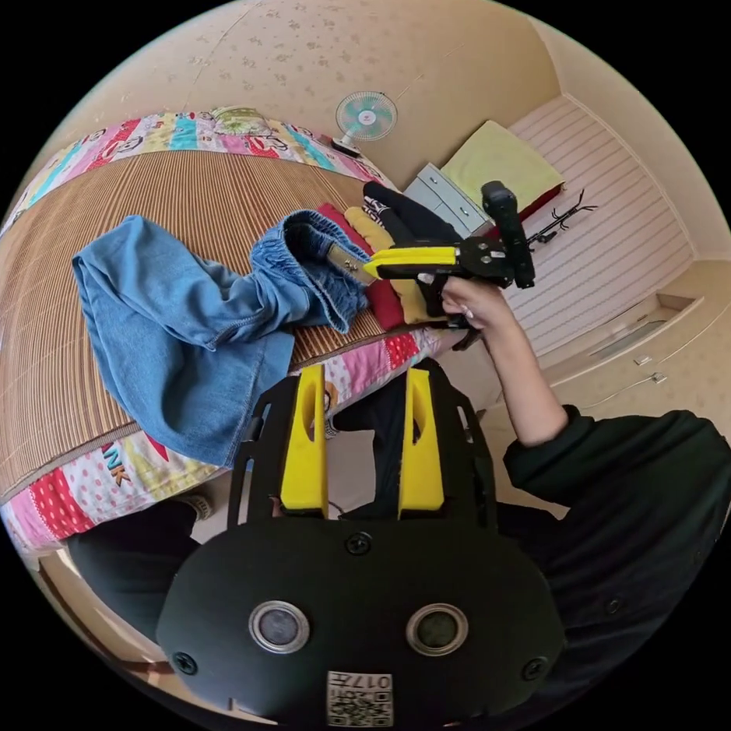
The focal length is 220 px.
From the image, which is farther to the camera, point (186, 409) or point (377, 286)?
point (377, 286)

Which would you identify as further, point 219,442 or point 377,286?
point 377,286

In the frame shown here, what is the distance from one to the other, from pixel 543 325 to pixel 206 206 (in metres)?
2.76

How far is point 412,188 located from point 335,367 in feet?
7.59

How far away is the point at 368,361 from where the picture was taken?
0.40 metres

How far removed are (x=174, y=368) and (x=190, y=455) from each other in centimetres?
10.4

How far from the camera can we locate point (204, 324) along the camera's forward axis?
0.22 m

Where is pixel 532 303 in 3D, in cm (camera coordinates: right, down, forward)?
(174.5, -67.0, 187.1)

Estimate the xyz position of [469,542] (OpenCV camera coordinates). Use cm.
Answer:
(2.8, 4.8, 4.4)

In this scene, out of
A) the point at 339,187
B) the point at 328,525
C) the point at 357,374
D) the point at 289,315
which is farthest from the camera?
the point at 339,187

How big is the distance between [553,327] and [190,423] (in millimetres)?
2805

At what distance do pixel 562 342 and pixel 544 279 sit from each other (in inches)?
29.02

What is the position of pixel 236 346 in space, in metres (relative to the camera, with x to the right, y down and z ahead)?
(-0.175, -0.027, 0.269)

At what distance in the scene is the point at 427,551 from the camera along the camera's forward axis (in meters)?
0.04

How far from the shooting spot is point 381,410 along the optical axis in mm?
500

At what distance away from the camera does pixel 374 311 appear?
46.2 cm

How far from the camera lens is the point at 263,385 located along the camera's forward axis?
0.27 meters

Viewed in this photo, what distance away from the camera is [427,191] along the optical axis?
5.555 feet

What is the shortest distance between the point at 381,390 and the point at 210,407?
1.188ft

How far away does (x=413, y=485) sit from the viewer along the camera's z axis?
6.5cm

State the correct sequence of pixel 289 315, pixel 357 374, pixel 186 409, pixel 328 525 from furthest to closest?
pixel 357 374, pixel 289 315, pixel 186 409, pixel 328 525

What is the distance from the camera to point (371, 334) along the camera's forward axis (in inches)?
16.88
